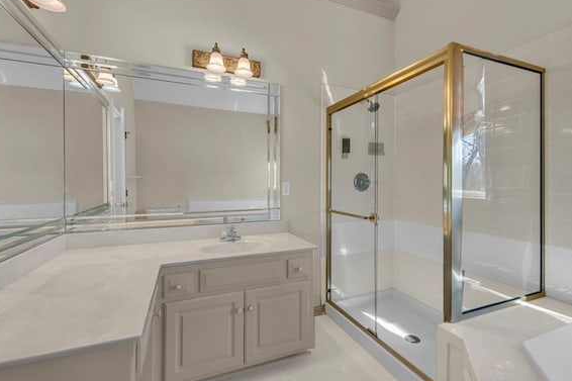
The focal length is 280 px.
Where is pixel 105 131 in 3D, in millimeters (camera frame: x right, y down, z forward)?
(-1163, -381, 1819)

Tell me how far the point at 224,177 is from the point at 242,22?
120cm

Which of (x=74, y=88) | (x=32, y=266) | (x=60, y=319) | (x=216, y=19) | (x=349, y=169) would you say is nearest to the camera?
(x=60, y=319)

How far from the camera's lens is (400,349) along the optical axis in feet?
5.95

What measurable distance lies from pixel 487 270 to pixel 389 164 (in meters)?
1.12

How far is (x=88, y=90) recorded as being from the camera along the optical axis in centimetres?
176

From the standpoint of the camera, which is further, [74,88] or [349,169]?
[349,169]

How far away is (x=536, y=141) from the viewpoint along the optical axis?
152 cm

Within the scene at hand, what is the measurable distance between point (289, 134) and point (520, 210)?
5.39 ft

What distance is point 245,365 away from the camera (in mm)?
1626

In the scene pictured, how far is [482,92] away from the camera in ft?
5.13

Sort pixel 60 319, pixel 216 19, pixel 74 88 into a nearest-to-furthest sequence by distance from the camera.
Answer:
pixel 60 319, pixel 74 88, pixel 216 19

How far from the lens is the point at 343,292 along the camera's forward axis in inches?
96.3

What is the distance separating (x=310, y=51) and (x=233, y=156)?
1.13 metres

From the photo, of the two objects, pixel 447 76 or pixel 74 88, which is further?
pixel 74 88

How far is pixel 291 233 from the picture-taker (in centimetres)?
226

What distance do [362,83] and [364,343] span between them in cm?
217

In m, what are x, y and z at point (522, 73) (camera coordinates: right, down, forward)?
(1.36, -0.67, 1.52)

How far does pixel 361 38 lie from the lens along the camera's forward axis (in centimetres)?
251

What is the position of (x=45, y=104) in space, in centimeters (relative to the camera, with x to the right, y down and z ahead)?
(-122, -44, 144)

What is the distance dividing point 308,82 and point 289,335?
1.93 metres

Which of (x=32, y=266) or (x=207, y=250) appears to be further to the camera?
(x=207, y=250)

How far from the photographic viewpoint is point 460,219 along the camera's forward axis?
1325mm
